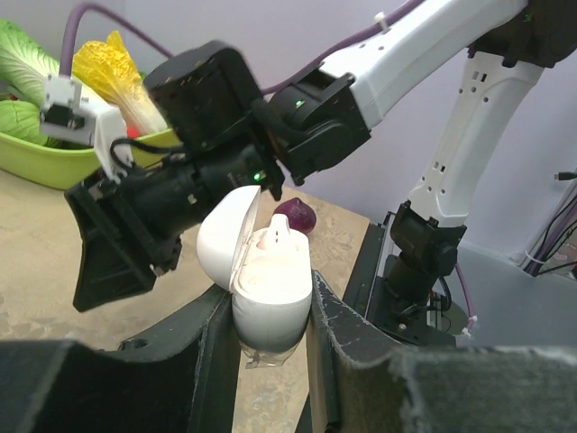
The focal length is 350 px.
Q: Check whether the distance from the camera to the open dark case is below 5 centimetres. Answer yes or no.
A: The camera can't see the open dark case from here.
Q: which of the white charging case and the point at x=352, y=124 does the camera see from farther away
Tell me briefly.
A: The point at x=352, y=124 is farther.
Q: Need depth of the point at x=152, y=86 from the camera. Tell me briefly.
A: The depth is 22.3 centimetres.
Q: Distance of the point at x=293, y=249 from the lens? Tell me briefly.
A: Depth: 12.3 centimetres.
